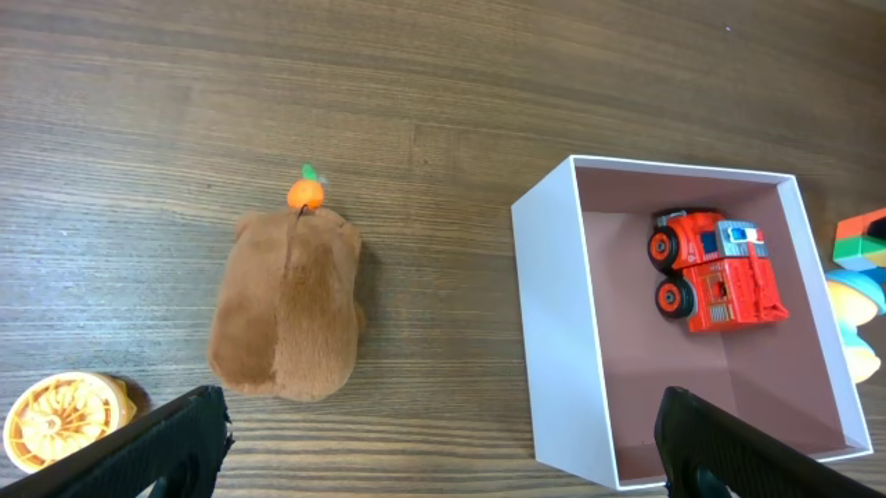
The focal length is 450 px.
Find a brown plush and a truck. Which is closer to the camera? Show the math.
Brown plush: at (288, 305), depth ≈ 21.3 cm
Truck: at (713, 270), depth ≈ 32.9 cm
Comparison: 21.3 < 32.9
Closer to the camera: brown plush
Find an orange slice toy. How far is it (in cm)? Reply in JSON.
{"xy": [56, 417], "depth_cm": 22.7}
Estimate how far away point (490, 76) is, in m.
0.39
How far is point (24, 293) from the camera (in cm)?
25.9
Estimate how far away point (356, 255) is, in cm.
27.3
